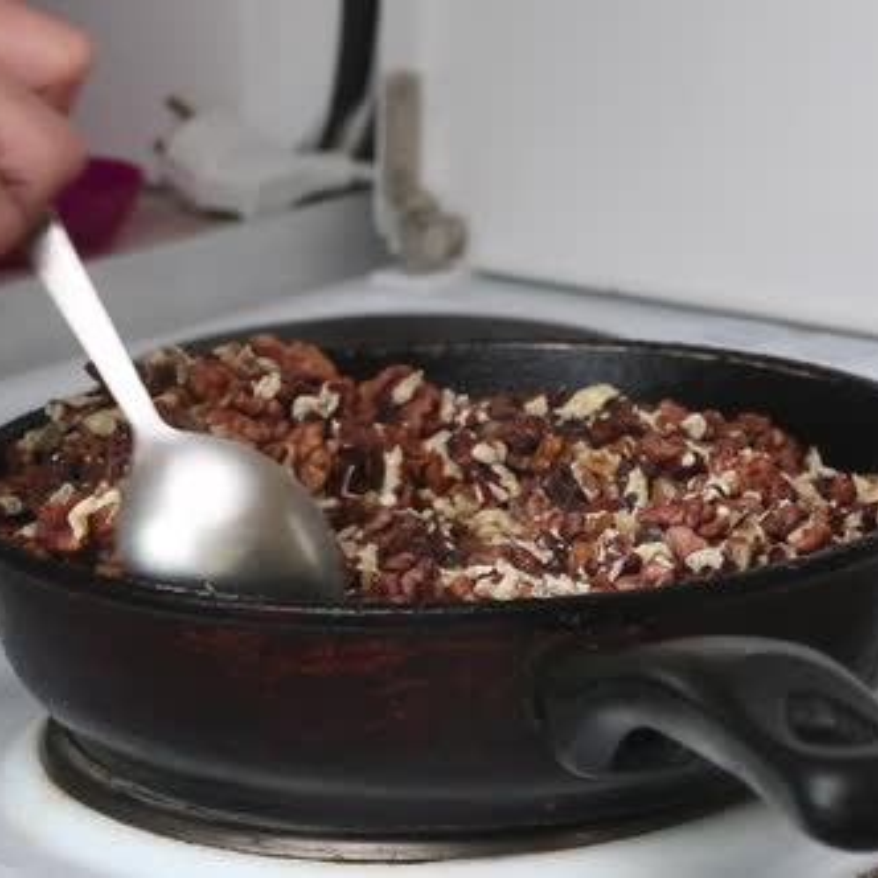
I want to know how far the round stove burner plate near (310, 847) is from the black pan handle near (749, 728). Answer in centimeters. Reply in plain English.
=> As the crow flies, the round stove burner plate near (310, 847) to the black pan handle near (749, 728) is 14.9 cm.
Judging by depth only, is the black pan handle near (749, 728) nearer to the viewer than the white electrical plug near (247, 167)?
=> yes
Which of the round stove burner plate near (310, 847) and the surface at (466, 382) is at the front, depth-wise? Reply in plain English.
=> For the round stove burner plate near (310, 847) versus the surface at (466, 382), closer to the camera is the round stove burner plate near (310, 847).
